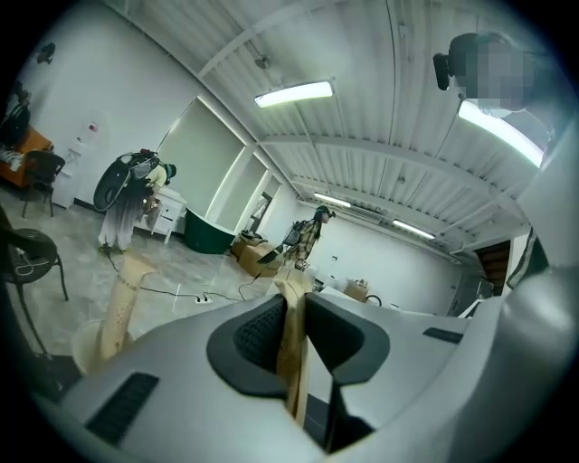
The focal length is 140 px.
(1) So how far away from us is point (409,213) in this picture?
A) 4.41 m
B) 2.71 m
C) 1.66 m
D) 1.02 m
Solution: B
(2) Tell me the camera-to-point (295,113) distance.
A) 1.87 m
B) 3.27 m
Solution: A
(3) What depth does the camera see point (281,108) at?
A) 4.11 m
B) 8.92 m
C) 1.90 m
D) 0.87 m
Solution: C
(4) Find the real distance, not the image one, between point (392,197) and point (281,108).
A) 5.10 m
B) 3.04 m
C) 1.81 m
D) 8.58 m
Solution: B
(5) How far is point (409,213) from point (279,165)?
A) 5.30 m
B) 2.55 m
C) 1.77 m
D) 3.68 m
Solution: D
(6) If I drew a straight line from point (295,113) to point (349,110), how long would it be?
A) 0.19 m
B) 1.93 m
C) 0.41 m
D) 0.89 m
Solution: D
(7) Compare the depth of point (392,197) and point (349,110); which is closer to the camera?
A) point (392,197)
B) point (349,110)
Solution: B
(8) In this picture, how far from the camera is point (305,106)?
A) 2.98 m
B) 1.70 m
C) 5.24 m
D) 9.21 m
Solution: B
